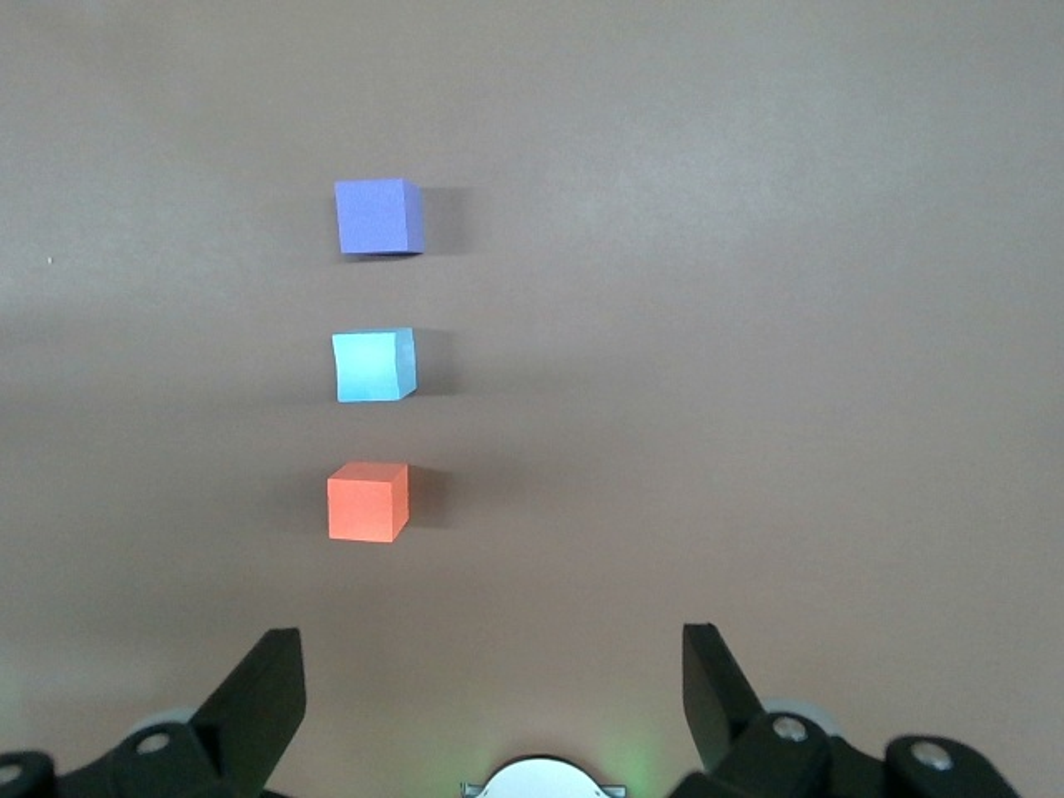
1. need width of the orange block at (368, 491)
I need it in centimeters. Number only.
7.6
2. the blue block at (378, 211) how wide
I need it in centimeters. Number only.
7.3
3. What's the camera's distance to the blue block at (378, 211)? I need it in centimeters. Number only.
55.1
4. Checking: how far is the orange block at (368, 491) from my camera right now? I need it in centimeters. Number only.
60.3
